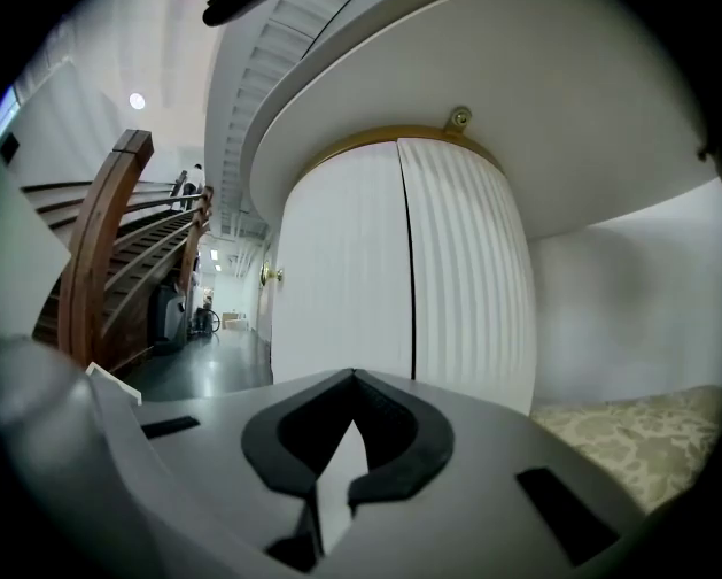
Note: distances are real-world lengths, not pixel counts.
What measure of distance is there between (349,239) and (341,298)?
0.044 m

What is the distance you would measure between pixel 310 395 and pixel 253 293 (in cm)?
404.6

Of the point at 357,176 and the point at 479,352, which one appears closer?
the point at 479,352

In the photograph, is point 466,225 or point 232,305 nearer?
point 466,225

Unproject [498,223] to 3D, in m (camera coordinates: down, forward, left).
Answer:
(-0.055, 0.119, -0.116)

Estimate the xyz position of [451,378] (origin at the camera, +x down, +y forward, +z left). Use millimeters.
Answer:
(58, 98, -58)

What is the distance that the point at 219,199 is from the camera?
238.6 centimetres

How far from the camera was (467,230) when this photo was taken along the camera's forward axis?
0.112 metres

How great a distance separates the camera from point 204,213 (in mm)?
1968

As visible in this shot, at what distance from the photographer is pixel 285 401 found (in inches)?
2.50

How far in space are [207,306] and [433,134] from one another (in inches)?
169.35

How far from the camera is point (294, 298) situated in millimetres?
147

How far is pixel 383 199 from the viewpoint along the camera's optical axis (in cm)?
12.0

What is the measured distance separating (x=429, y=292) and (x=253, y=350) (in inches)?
94.68

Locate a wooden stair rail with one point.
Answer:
[101,249]

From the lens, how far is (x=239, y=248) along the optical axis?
3451 millimetres

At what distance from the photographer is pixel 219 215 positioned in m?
2.844

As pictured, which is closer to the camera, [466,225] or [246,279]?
[466,225]

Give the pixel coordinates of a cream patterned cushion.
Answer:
(636, 433)
